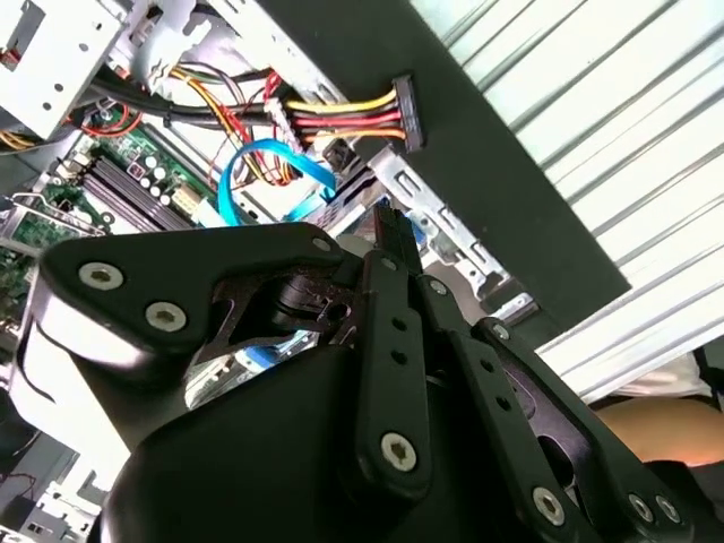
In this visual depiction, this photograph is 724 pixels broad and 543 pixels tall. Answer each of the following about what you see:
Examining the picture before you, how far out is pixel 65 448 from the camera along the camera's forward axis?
38.6 cm

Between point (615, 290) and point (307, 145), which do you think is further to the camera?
point (615, 290)

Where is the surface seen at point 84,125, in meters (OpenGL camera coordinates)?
(-0.188, 0.098, -0.302)

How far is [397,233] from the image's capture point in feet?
0.50

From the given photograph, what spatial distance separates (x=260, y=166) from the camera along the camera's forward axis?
0.922 ft

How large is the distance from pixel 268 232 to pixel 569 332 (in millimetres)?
397

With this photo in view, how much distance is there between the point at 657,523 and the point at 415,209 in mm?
143

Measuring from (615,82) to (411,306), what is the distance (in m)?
0.29

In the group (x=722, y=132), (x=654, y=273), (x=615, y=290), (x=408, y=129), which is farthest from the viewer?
(x=654, y=273)

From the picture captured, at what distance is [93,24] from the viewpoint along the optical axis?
16.2 cm

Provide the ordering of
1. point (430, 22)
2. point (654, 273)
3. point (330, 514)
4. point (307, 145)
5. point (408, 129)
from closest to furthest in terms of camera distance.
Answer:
1. point (330, 514)
2. point (408, 129)
3. point (307, 145)
4. point (430, 22)
5. point (654, 273)

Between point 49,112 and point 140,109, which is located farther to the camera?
point 140,109

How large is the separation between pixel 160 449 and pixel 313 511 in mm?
22

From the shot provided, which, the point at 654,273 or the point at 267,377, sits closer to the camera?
the point at 267,377

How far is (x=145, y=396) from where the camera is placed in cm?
7.1

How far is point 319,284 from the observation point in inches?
4.47

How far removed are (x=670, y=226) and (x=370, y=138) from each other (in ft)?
1.06

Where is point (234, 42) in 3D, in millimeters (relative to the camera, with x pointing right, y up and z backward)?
(-88, 158, -310)

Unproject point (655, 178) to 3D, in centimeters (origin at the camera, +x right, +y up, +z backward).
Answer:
(23.5, 7.3, -35.3)

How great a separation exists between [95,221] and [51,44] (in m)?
0.23

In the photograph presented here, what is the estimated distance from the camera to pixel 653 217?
1.212 ft

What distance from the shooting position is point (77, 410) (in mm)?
70

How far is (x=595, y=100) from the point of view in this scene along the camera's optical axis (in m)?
0.33
